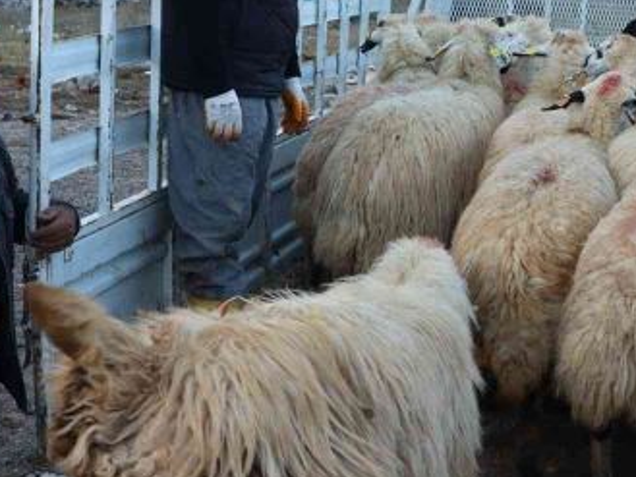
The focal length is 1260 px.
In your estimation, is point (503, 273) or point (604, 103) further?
point (604, 103)

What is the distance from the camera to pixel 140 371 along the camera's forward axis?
9.10ft

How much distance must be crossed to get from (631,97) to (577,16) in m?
2.60

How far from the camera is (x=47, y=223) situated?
4.06 metres

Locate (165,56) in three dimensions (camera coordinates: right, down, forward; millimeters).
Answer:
(-561, -670, 4663)

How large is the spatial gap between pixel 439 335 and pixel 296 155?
3.30m

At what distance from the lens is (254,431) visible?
2.69 metres

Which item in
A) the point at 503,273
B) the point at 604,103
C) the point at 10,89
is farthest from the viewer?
the point at 10,89

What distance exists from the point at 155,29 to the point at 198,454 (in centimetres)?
248

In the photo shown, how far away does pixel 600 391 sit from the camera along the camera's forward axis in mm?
4172

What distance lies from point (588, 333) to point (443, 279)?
0.79 m

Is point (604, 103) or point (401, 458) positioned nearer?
point (401, 458)

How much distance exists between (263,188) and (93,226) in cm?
99

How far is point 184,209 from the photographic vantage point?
4795 mm

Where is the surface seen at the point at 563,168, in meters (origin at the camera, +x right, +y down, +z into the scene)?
(0.98, -0.28, 5.03)

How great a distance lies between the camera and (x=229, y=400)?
8.89 feet

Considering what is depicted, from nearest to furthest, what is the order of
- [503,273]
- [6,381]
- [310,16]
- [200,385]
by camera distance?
[200,385] < [6,381] < [503,273] < [310,16]

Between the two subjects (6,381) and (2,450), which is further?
(2,450)

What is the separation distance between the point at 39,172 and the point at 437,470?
5.70 feet

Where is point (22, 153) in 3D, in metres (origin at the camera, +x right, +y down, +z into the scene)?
(-2.44, -0.71, 10.55)

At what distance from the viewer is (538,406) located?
4.74 metres

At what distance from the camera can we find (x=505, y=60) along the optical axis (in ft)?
23.1

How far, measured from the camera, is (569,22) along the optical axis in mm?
8270
